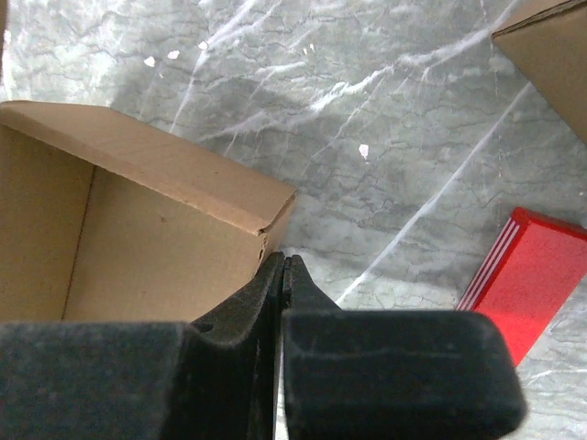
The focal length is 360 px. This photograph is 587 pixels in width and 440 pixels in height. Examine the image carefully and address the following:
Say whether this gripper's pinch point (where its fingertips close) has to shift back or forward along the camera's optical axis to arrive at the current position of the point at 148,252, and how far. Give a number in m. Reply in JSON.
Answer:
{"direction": "forward", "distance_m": 0.020}

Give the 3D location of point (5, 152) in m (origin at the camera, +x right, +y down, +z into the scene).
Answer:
(-0.095, -0.021, 0.115)

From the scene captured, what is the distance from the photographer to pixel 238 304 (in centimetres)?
9.1

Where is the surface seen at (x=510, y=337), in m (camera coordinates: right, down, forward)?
(0.084, 0.048, 0.143)

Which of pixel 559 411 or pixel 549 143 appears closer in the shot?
pixel 549 143

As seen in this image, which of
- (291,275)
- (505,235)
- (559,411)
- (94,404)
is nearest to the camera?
(94,404)

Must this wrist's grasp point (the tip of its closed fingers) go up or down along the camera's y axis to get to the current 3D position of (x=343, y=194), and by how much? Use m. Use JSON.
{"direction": "up", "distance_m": 0.026}

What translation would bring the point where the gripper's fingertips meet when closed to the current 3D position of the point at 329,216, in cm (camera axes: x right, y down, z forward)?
(1.6, -1.7, 0.5)

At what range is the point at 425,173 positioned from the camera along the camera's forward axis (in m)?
0.140

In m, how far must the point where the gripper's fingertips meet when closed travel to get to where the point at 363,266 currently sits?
0.033

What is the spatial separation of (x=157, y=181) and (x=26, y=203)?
0.206ft

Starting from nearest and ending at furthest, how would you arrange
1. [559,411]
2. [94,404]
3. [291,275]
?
[94,404] → [291,275] → [559,411]

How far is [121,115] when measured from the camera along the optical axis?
0.152 meters

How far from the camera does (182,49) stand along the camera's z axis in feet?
0.462

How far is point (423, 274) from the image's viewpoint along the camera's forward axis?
0.155m

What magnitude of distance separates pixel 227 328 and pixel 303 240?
0.088 m

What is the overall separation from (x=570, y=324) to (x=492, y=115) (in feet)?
0.314

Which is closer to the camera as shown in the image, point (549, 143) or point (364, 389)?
point (364, 389)

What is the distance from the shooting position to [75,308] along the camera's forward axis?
0.596ft

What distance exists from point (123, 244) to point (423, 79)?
0.485 feet

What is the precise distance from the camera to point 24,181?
0.126 metres

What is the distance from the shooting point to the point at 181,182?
0.358 ft

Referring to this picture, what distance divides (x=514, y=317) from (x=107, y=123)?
0.566 feet

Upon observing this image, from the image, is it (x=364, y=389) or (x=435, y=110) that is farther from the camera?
(x=435, y=110)

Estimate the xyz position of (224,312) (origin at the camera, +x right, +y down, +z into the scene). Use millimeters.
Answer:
(-18, 23, 86)

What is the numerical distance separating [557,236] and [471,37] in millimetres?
75

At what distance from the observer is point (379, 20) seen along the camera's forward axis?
125 mm
